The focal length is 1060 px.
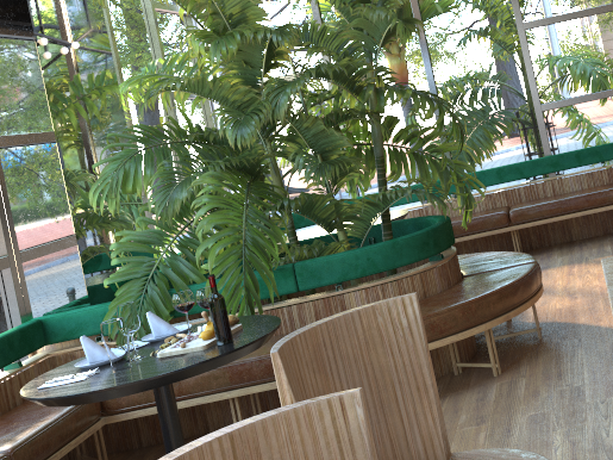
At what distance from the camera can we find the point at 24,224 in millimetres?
6711

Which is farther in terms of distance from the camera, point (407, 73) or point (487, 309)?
point (407, 73)

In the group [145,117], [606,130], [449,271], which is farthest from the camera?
[606,130]

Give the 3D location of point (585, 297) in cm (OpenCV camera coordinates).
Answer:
(195, 50, 741)

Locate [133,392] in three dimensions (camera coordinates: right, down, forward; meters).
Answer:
(-0.65, 0.62, 4.53)

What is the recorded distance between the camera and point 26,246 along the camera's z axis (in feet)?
22.1

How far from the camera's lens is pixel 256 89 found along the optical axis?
6803 mm

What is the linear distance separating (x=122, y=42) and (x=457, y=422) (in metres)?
4.82

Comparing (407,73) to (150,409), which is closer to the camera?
(150,409)

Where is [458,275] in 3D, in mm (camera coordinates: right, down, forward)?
(936, 293, 6623)

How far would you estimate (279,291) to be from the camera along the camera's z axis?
20.6 ft

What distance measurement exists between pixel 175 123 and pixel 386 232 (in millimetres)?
1510

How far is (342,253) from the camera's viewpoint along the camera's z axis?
20.4ft

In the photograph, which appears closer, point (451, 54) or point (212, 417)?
point (212, 417)

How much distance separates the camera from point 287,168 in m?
10.7

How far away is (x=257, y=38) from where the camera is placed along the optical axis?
642 cm

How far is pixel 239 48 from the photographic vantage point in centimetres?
664

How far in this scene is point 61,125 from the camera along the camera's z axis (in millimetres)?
6689

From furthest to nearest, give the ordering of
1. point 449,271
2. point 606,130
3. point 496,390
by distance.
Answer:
1. point 606,130
2. point 449,271
3. point 496,390

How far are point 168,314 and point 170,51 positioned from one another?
4.14 metres

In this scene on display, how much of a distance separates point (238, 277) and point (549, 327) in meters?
2.10

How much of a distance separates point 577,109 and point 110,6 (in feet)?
14.3

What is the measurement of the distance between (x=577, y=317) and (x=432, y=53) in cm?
409
